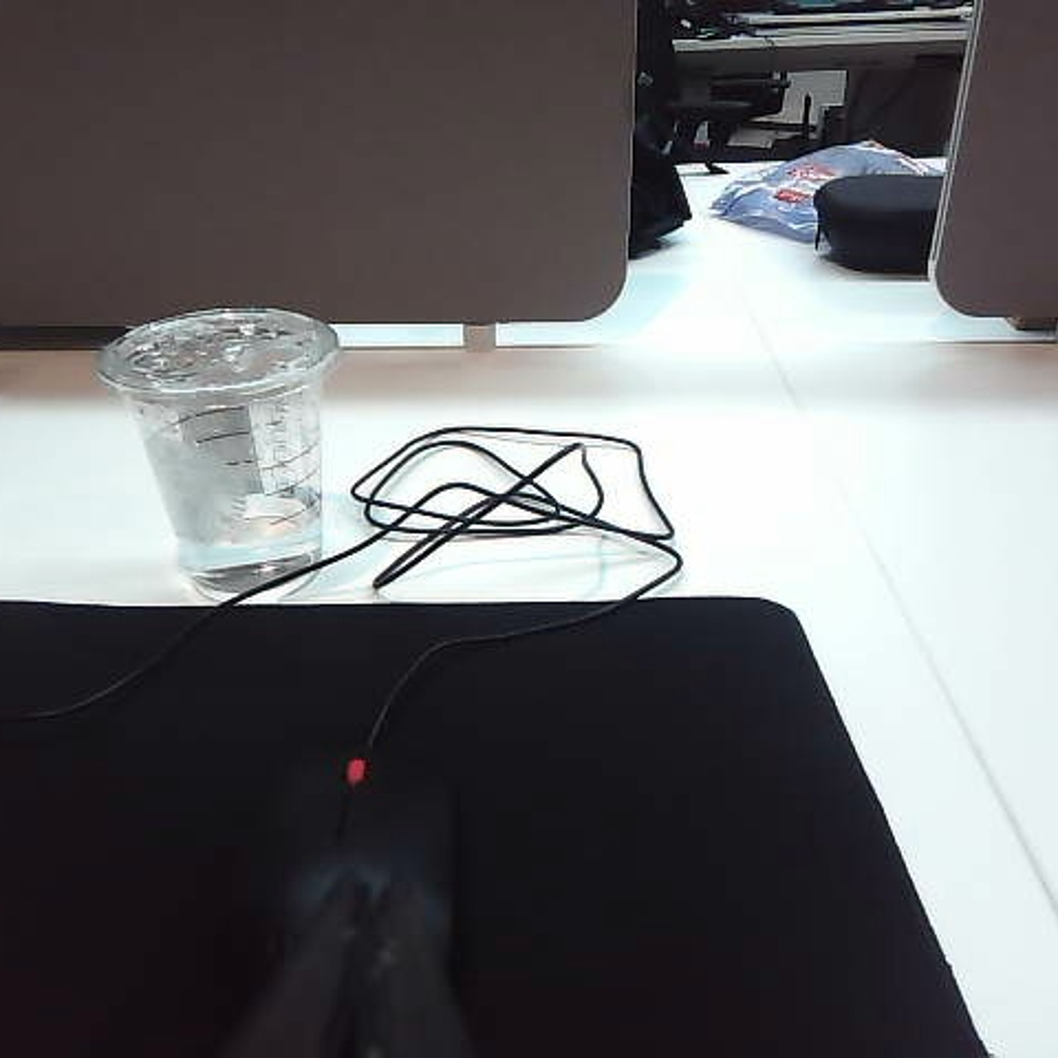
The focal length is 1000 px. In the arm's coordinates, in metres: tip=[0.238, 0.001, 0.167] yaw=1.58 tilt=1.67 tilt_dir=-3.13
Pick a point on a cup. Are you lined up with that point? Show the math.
Cup: pixel (219, 384)
Spot straight below the gripper: below the image
Offset right in the image ≈ -0.092 m
Offset up in the image ≈ 0.286 m
Image right, in the arm's axes = (cos(yaw), sin(yaw)) = (cos(1.58), sin(1.58)) = (-0.009, 1.000)
Image up, in the arm's axes = (-sin(yaw), cos(yaw)) = (-1.000, -0.009)
Move = offset right × image right + offset up × image up = -0.092 × (-0.009, 1.000) + 0.286 × (-1.000, -0.009) = (-0.285, -0.095) m
Goal = tip + move = (0.238, 0.001) + (-0.285, -0.095) = (-0.047, -0.094) m
Distance to move = √((-0.285)² + (-0.095)²) = 0.300 m
Lined up (within 0.02 m)? 0.300 ≥ 0.02, so no
